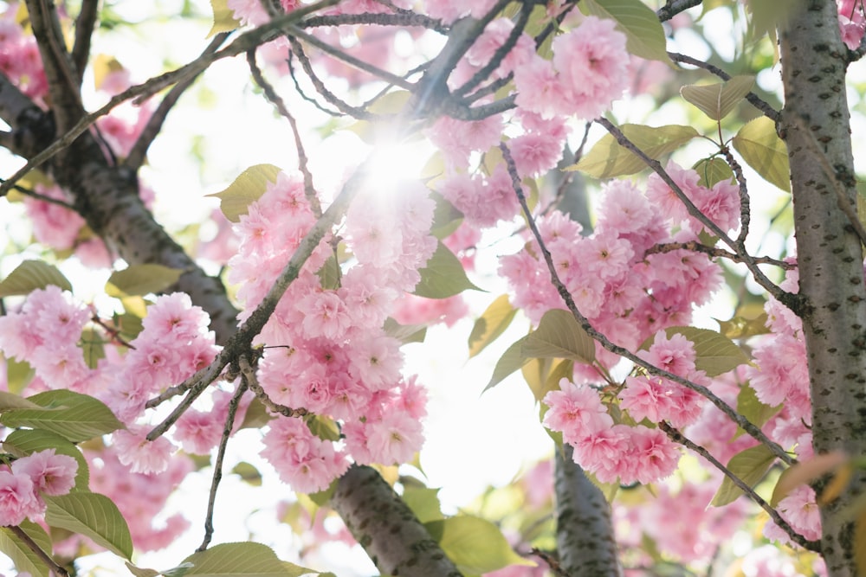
1. Width of the pink flower seen at <575, 412> please. In millimetres, please. Roughly is fine.
roughly 51 mm
2. In actual size, not how it looks in the picture, is the green leaf seen at <625, 158> or the dense blossom bunch seen at <336, 330> bigger?
The dense blossom bunch, by longest dimension.
3. What's the biggest dimension of the thin twig seen at <617, 348>, in millimetres? Roughly is fine.
Probably 274 mm.
